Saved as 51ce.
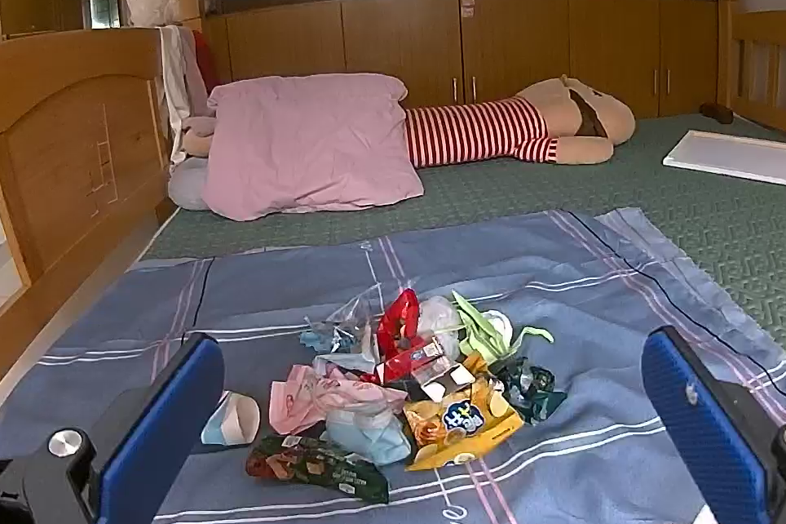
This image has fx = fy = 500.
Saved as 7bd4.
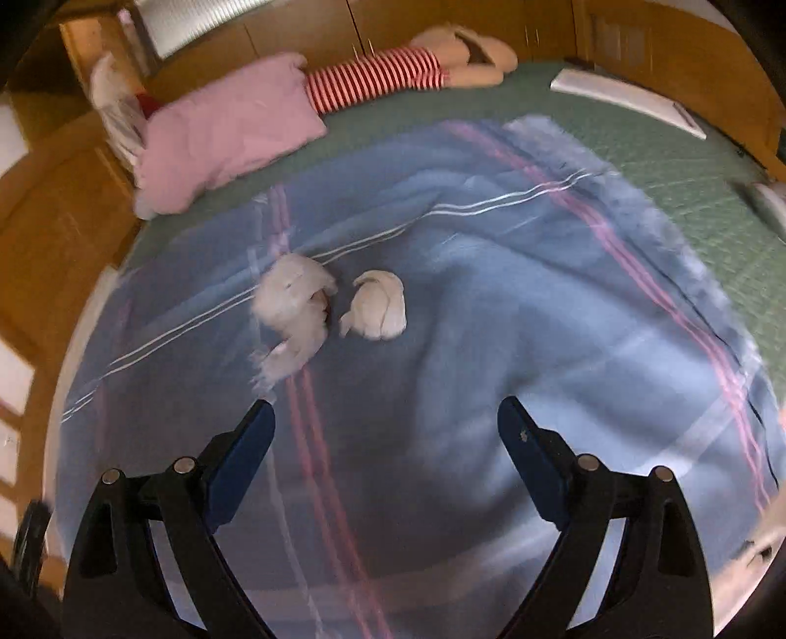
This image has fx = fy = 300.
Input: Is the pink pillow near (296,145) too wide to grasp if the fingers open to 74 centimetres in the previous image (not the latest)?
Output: No
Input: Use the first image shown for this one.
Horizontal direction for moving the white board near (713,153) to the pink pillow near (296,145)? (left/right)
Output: left
